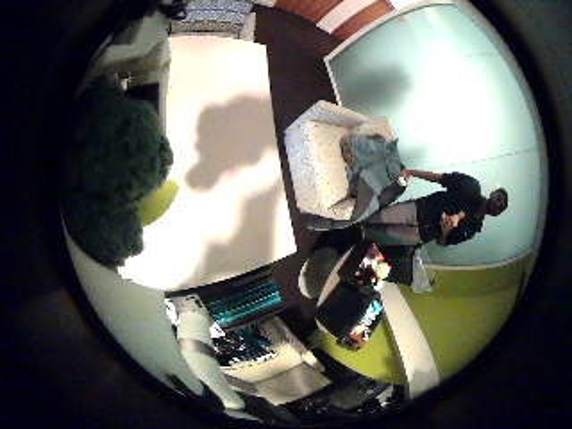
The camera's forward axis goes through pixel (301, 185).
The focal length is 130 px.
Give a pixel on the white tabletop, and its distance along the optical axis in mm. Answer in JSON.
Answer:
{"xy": [227, 170], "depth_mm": 298}

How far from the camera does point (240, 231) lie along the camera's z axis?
0.297m

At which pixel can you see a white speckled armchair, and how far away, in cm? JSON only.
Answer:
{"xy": [322, 159], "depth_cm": 93.9}

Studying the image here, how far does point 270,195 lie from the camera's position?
0.358m

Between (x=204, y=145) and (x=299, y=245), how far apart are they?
122.8cm

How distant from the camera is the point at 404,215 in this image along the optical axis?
889 mm

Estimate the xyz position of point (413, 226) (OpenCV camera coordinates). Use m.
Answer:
(0.872, 0.345, 0.809)

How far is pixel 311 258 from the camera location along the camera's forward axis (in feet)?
4.180

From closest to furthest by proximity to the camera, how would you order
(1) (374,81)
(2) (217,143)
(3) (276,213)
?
1. (2) (217,143)
2. (3) (276,213)
3. (1) (374,81)

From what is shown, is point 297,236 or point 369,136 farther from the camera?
point 297,236

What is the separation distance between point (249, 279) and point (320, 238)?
1.194 metres

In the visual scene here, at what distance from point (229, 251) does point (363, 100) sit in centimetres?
230.4

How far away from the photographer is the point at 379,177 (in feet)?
3.314

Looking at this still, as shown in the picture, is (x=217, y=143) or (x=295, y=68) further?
(x=295, y=68)

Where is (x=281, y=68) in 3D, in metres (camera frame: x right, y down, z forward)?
(-0.264, -1.466, 1.386)

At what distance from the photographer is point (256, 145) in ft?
1.140

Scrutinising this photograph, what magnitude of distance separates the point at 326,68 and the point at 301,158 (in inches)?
86.72

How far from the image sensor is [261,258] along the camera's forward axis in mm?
317

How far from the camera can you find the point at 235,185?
304 millimetres
